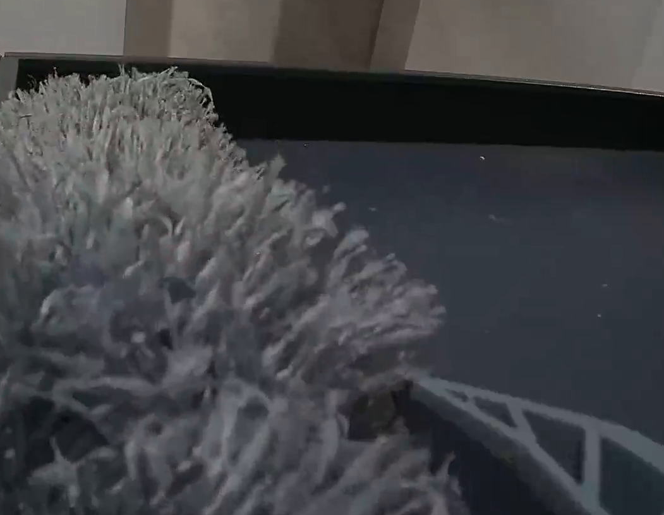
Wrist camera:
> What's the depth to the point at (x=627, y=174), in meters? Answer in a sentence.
From the viewpoint of this photo, the point at (x=627, y=174) is 0.542m away.
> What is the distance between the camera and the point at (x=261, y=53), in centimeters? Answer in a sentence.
In camera coordinates, the point at (x=261, y=53) has a depth of 174.2cm.
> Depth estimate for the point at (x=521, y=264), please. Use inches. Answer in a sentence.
The point at (x=521, y=264) is at a depth of 15.2in.
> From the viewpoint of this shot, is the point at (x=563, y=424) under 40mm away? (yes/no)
no
